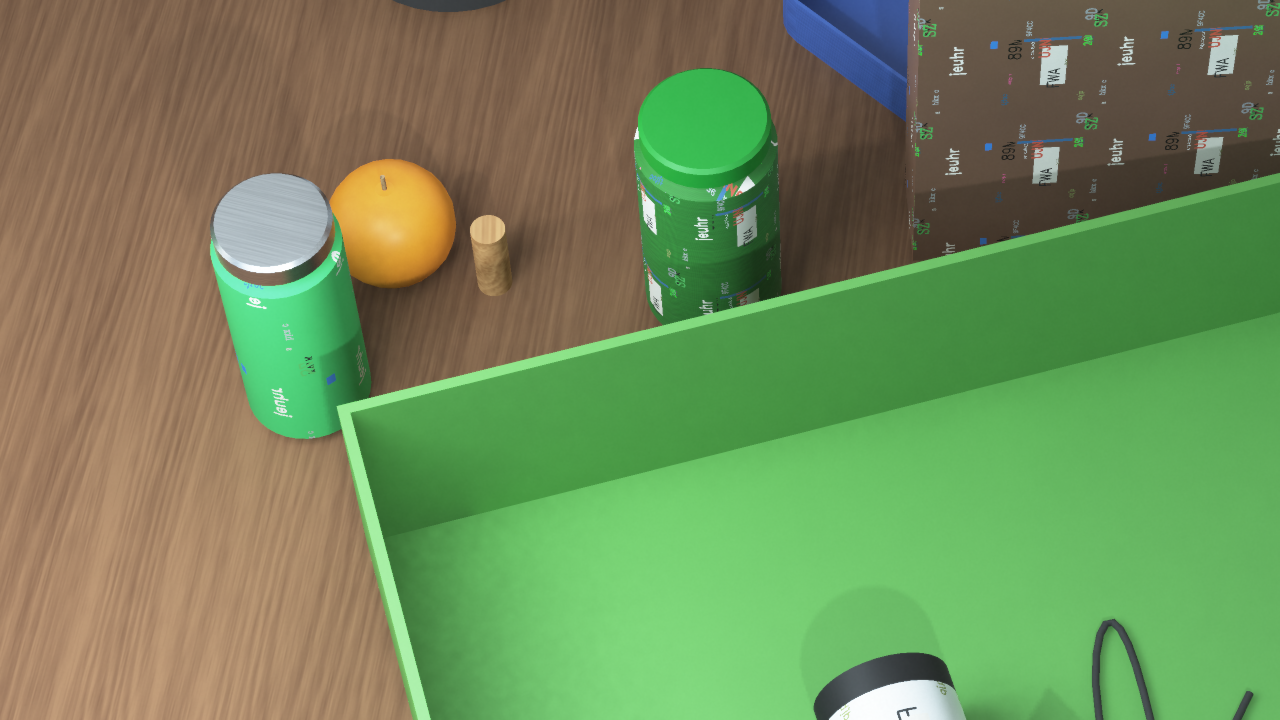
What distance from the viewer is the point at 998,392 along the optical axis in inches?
70.72

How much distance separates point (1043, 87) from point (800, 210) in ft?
0.613

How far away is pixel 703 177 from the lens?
5.587 feet

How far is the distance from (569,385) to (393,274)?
0.525 feet

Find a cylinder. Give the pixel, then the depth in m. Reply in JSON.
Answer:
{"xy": [491, 255], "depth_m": 1.816}

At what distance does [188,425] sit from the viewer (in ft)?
5.946

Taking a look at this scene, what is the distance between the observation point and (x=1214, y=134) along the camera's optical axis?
5.788ft

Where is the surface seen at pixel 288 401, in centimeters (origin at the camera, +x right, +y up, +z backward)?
(-17.4, -2.1, -176.9)

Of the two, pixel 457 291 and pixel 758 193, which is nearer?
pixel 758 193

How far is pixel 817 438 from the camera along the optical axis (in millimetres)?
1787

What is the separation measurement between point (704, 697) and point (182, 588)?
0.871 feet

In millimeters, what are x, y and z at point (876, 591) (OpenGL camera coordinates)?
(115, -112, -1737)

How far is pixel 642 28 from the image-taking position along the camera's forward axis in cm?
193.9

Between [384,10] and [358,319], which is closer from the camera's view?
[358,319]

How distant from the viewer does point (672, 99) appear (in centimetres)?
172.4

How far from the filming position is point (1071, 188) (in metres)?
1.798

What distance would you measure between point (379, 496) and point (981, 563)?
29.5 centimetres
